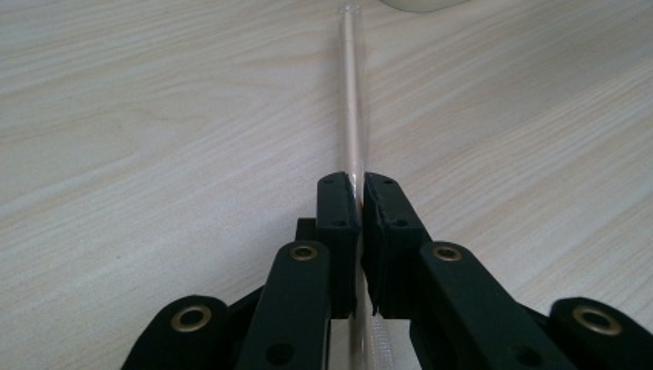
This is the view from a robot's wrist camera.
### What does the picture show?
A black gripper holds a thin transparent tube, like a straw, over a light wood-grain surface.

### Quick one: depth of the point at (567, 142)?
It's about 155 mm away.

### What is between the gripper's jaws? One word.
Straw

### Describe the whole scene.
A black two-jaw gripper with brass-coloured pivots reaches in from the bottom of the view. Its jaws are closed around a thin, clear, straw-like tube above a pale wood-grain surface. Part of a rounded, greyish-green object shows at the top edge.

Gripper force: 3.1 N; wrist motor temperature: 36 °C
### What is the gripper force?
It is 3.1 N.

